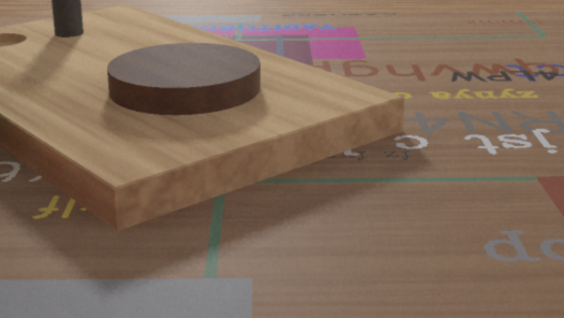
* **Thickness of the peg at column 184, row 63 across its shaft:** 4.7 centimetres
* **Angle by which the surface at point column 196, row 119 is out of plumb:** 89 deg
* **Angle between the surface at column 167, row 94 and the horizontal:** 90 deg
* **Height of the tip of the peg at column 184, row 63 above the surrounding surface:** 0.8 centimetres
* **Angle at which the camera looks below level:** 23 deg
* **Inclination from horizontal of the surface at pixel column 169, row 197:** 90 deg
